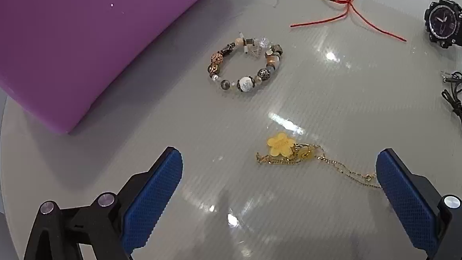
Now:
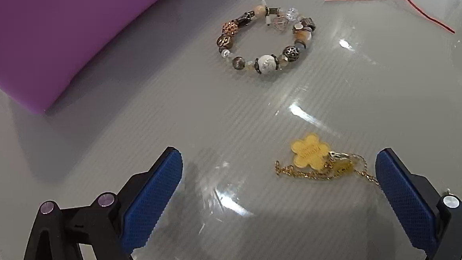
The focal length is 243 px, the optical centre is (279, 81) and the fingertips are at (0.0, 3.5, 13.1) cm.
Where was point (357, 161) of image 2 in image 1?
[315, 148]
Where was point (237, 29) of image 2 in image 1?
[222, 58]
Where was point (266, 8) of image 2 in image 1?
[243, 40]
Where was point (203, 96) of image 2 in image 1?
[200, 111]
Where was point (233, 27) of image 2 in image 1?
[219, 57]
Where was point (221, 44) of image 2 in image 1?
[211, 71]
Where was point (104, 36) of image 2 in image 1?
[118, 68]
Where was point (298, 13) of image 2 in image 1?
[269, 41]
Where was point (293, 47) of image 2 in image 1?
[265, 69]
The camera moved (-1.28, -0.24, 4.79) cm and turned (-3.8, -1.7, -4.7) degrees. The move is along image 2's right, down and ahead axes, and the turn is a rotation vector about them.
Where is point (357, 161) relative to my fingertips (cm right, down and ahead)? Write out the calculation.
In image 1: (315, 148)
Lens distortion: too large to triangulate
Depth ≈ 11.9 cm
Right of the camera ≈ 4.1 cm
Down from the camera ≈ 4.2 cm
From the fingertips = (right, down, depth) - fingertips = (4.1, 4.2, 11.9) - (0.0, 3.5, 13.1) = (4.1, 0.7, -1.2) cm
Would the fingertips close on that exact spot? maybe
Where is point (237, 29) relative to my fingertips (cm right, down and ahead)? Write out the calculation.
In image 1: (222, 58)
Lens distortion: small
Corrected for the turn = (222, 58) rotated by (3.8, 1.7, 4.7) degrees = (232, 37)
Shift in y = 37 - 29 = 8 px, too small to triangulate
Depth ≈ 16.3 cm
Right of the camera = (x - centre x) · depth / focal length = (237 - 279) · 16.3 / 243 = -2.8 cm
Down from the camera = (y - centre y) · depth / focal length = (29 - 81) · 16.3 / 243 = -3.5 cm
From the fingertips = (right, down, depth) - fingertips = (-2.8, -3.5, 16.3) - (0.0, 3.5, 13.1) = (-2.8, -7.0, 3.2) cm
Would the fingertips close on that exact spot? no
